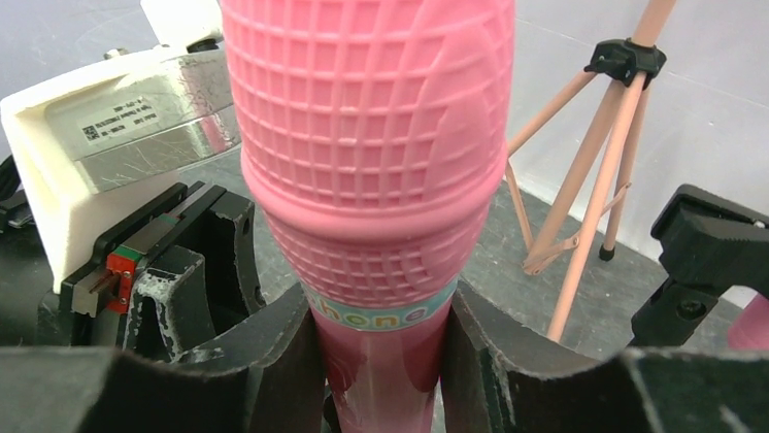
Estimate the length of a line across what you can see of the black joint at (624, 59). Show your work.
Real size ≈ 5.7 cm
Edges: (595, 49), (658, 72)
Size in the image = sqrt((658 - 595)^2 + (72 - 49)^2) = 67 px
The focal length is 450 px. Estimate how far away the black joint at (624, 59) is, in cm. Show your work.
Depth = focal length * real size / size in the image = 450 * 5.7 / 67 = 38.3 cm
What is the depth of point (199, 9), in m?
0.130
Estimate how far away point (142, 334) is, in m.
0.126
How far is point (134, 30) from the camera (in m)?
0.576
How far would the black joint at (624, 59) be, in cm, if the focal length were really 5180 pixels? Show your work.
Depth = focal length * real size / size in the image = 5180 * 5.7 / 67 = 440.7 cm
